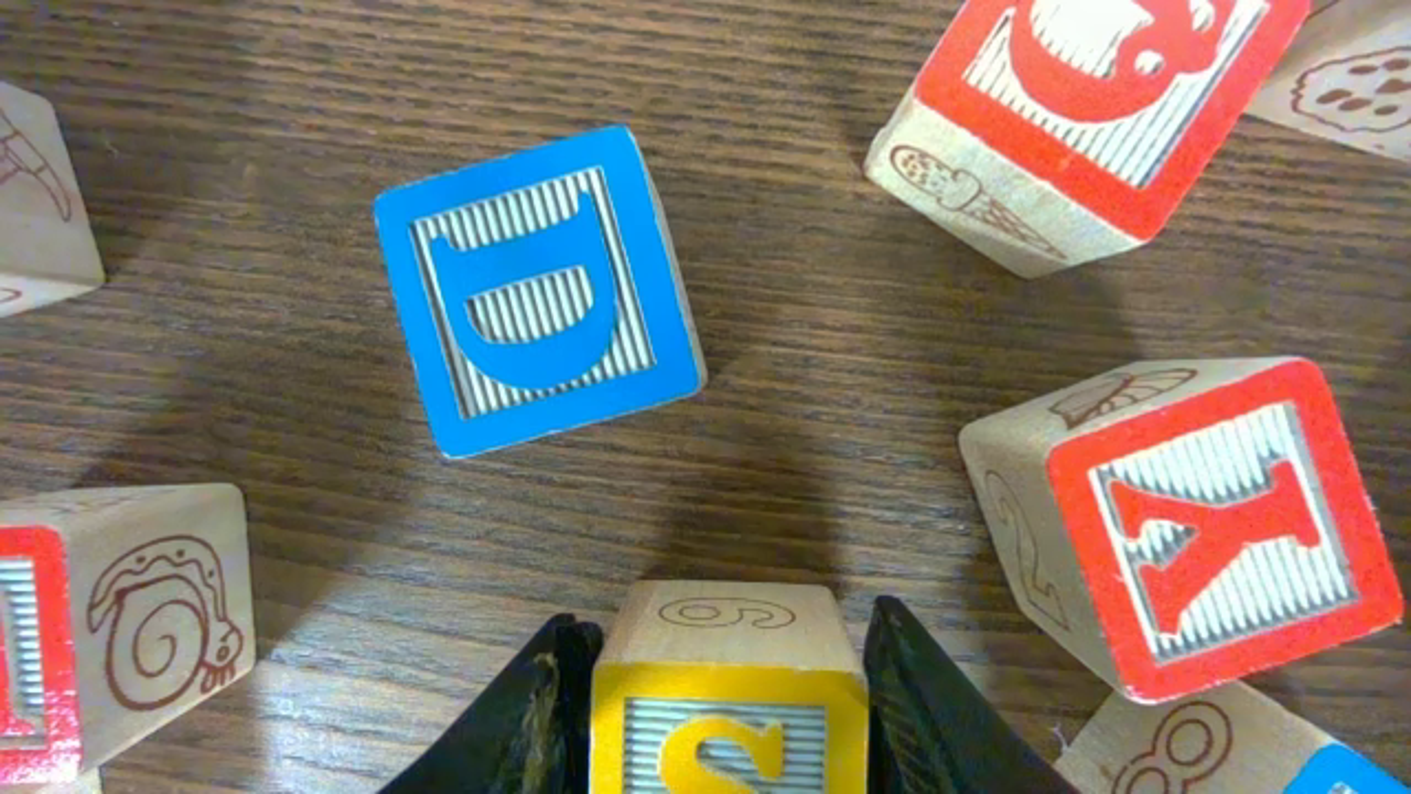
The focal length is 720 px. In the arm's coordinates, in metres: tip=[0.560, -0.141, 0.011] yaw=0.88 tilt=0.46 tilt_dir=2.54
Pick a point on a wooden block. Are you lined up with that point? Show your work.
Wooden block: pixel (728, 673)
Going straight down, the gripper lands at: (699, 652)
Error right in the picture ≈ 0.004 m
Error up in the picture ≈ 0.006 m (measured parallel to the ground, though from here the point appears below the landing spot)
Picture right, in the arm's axes = (cos(yaw), sin(yaw)) = (cos(0.88), sin(0.88)) = (0.637, 0.771)
Picture up, in the arm's axes = (-sin(yaw), cos(yaw)) = (-0.771, 0.637)
Move = error right × picture right + error up × picture up = 0.004 × (0.637, 0.771) + 0.006 × (-0.771, 0.637) = (-0.002, 0.007) m
Target = tip + move = (0.560, -0.141) + (-0.002, 0.007) = (0.558, -0.134) m
Distance to move = √((-0.002)² + 0.007²) = 0.007 m
Lined up (within 0.02 m)? 0.007 < 0.02, so yes
